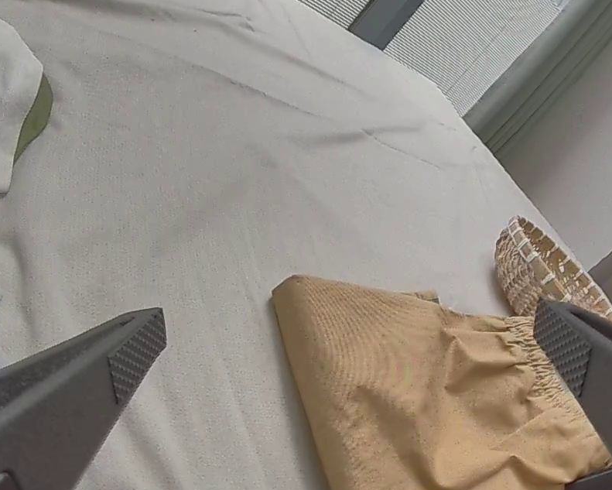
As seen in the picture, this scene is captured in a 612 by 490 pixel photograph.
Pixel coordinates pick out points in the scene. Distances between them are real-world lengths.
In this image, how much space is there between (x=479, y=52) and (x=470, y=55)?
0.045m

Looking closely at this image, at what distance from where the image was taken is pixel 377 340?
296mm

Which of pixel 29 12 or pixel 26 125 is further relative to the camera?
pixel 29 12

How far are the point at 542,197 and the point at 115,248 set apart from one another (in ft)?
6.763

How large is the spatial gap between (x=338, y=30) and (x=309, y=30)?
0.255 m

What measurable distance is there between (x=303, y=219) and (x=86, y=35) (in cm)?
28.6

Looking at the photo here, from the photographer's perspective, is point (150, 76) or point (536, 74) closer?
point (150, 76)

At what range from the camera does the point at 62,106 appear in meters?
0.282

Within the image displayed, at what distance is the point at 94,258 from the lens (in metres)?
0.245

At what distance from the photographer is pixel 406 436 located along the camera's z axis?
0.256m

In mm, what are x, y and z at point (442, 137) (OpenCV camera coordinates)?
(349, -261, 961)

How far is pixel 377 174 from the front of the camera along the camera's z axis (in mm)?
566

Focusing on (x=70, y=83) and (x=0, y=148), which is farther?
(x=70, y=83)

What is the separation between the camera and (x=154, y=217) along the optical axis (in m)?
0.290

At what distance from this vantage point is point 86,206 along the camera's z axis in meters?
0.258

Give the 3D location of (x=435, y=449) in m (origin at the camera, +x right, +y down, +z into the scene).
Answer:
(0.082, 0.141, 0.262)

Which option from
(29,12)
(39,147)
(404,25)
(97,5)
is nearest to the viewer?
(39,147)

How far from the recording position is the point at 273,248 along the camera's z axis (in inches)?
13.82

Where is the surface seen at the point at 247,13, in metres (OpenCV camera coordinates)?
(-0.118, -0.420, 0.657)

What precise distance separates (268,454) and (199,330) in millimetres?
86

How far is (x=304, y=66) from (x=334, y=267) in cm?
42.5

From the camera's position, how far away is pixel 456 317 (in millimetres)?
367

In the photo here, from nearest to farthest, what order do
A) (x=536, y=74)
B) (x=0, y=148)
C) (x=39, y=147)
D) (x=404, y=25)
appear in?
(x=0, y=148) < (x=39, y=147) < (x=404, y=25) < (x=536, y=74)
